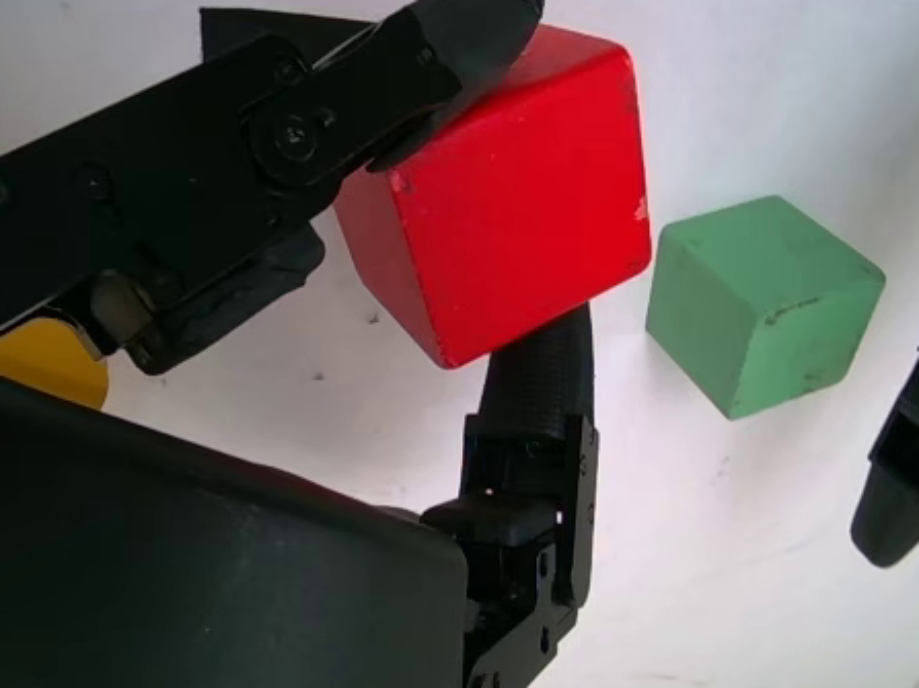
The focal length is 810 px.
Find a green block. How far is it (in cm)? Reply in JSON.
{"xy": [763, 302], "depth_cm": 23.0}
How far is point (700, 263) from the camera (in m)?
0.246
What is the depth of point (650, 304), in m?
0.279
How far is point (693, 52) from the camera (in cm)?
22.2
